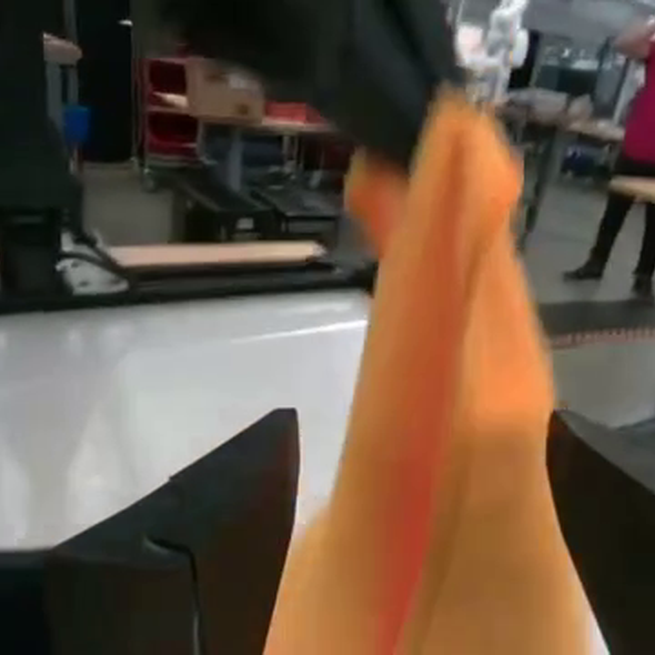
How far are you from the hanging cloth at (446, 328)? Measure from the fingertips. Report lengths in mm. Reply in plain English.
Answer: The gap between the jaw tips and the hanging cloth at (446, 328) is about 19 millimetres.
